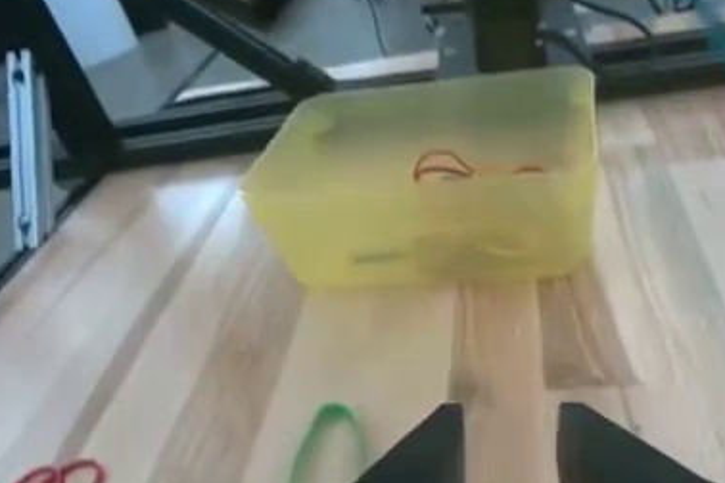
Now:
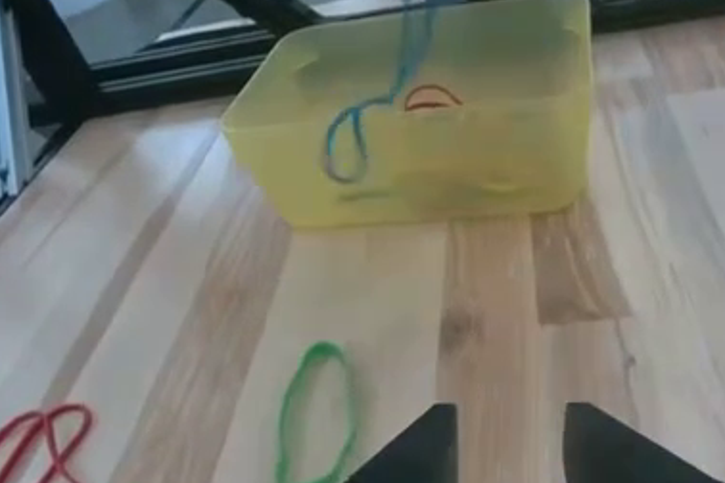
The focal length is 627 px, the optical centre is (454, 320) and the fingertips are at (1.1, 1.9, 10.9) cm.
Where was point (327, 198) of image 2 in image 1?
[340, 260]
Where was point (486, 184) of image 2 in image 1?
[494, 251]
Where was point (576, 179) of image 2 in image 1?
[581, 247]
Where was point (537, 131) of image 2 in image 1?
[544, 201]
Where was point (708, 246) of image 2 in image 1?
[711, 315]
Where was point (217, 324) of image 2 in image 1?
[229, 384]
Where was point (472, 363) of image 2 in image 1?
[480, 426]
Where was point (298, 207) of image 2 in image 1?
[311, 268]
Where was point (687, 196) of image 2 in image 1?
[689, 264]
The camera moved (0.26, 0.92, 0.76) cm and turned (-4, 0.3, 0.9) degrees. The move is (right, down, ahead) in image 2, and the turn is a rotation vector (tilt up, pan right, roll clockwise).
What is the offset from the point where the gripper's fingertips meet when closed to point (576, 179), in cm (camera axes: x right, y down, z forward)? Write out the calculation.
In image 1: (581, 247)
Lens distortion: small
With the camera's turn undone = (581, 247) rotated by (4, -0.3, -0.9) degrees = (577, 200)
Disparity in y = 200 - 179 = 21 px
Pixels from centre = 200 - 320 = -120 px
Depth = (focal length * move down - pixels from centre * move ahead) / disparity = (627 * 0.92 - (-120) * 0.76) / 21 = (576.84 - (-91.2)) / 21 = 668.04 / 21 = 31.8 cm
Right of the camera = (x - centre x) * depth / focal length = (576 - 454) * 31.8 / 627 = 6.2 cm
Down from the camera = (y - centre y) * depth / focal length = (179 - 320) * 31.8 / 627 = -7.2 cm
Offset = (right, down, depth) - fingertips = (6.2, -7.2, 31.8) - (1.1, 1.9, 10.9) = (5.1, -9.1, 20.9) cm
Between the fingers? no
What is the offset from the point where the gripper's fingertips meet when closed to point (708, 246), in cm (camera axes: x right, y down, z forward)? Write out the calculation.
In image 1: (711, 315)
Lens distortion: small, but the parallax is too slight for a reliable depth
Depth ~ 28.5 cm
Right of the camera = (x - centre x) * depth / focal length = (708 - 454) * 28.5 / 627 = 11.5 cm
Down from the camera = (y - centre y) * depth / focal length = (246 - 320) * 28.5 / 627 = -3.4 cm
Offset = (right, down, depth) - fingertips = (11.5, -3.4, 28.5) - (1.1, 1.9, 10.9) = (10.4, -5.3, 17.6) cm
Between the fingers? no
